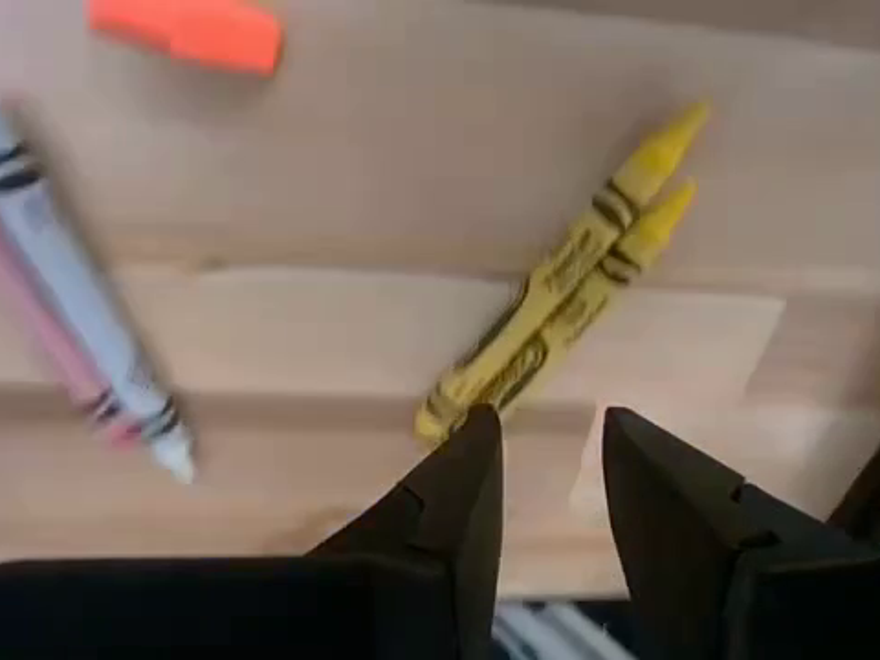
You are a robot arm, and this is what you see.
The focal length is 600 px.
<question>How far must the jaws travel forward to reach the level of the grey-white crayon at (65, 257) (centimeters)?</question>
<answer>0.9cm.</answer>
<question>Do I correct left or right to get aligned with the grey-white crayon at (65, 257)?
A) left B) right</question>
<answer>A</answer>
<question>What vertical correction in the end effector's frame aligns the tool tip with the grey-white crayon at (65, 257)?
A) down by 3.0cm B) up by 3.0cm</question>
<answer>B</answer>
